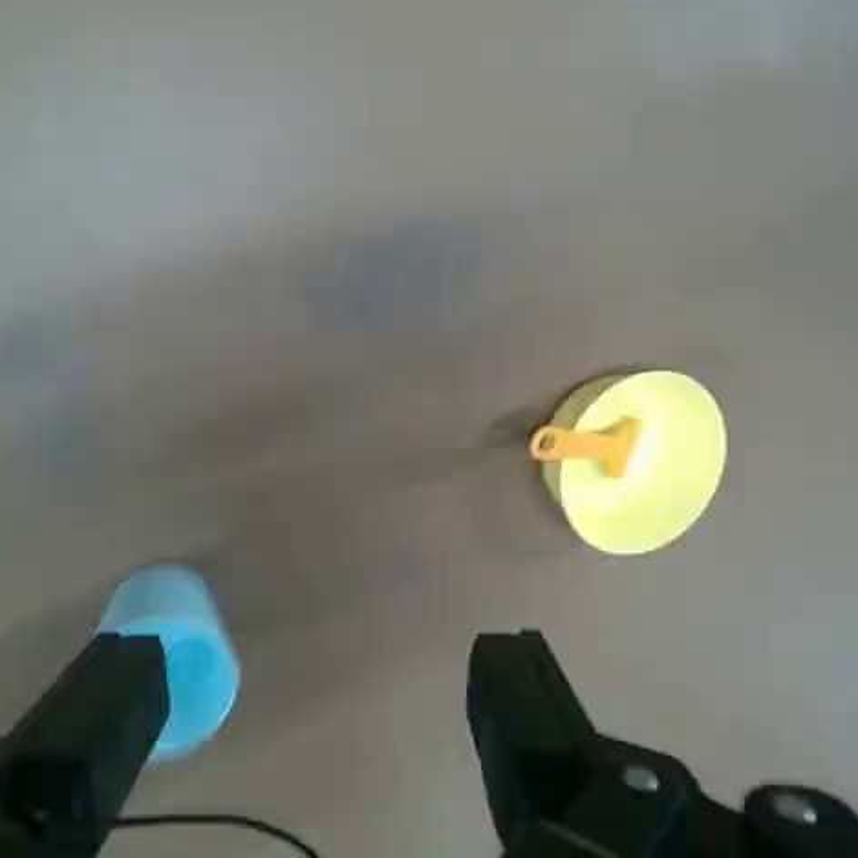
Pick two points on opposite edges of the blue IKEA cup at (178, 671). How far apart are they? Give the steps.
Physical size ≈ 10.0 cm
Endpoints: (138, 571), (205, 739)
Size in the image = √((205 - 138)² + (739 - 571)²) = 181 px
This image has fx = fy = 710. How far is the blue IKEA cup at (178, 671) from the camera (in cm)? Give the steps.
Depth = focal length × physical size / size in the image = 710 × 10.0 / 181 = 39.2 cm
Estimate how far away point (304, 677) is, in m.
0.459
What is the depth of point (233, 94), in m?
0.360
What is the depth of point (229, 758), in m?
0.459
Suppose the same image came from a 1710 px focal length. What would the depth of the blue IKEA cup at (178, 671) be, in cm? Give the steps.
Depth = focal length × physical size / size in the image = 1710 × 10.0 / 181 = 94.5 cm
